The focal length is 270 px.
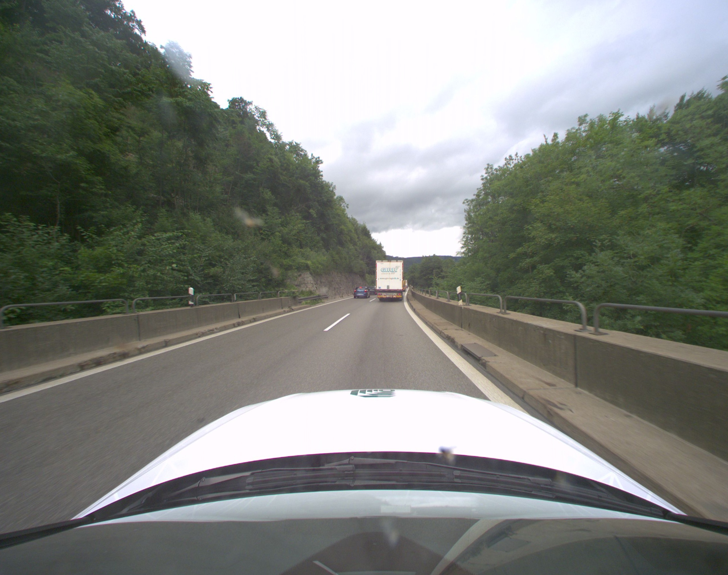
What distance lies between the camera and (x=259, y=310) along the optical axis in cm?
1402

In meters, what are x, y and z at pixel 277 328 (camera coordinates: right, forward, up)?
(-3.41, 10.16, -1.58)

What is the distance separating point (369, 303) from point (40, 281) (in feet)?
63.1

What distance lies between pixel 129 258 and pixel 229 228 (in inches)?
481

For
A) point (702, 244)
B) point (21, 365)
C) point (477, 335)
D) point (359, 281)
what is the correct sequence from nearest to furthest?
point (21, 365)
point (477, 335)
point (702, 244)
point (359, 281)

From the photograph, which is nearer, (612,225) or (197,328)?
(197,328)

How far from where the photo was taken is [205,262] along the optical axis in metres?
15.2

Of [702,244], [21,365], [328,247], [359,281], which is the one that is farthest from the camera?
[359,281]

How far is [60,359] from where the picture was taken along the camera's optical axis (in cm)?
533

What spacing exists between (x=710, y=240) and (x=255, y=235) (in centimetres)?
2939

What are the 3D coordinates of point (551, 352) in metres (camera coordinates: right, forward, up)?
(2.76, 4.12, -0.99)

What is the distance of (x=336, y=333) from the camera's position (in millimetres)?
9058

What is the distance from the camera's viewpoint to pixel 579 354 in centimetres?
353

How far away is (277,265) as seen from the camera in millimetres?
23728

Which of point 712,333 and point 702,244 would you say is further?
point 702,244

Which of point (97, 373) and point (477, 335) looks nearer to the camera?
point (97, 373)

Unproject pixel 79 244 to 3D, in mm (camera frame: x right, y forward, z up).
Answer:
(-13491, 12676, 1915)

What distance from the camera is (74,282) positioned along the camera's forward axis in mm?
11424

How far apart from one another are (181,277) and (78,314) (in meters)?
3.76

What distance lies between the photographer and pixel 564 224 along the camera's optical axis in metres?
13.3

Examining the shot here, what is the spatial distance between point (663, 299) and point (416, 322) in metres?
8.34

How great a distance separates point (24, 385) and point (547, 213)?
18.0 meters

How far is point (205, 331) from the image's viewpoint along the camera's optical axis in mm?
8790
